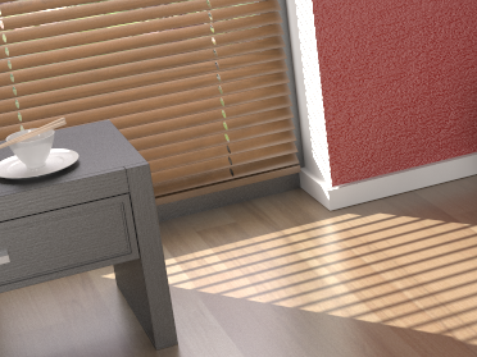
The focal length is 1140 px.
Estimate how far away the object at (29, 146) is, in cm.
239.9
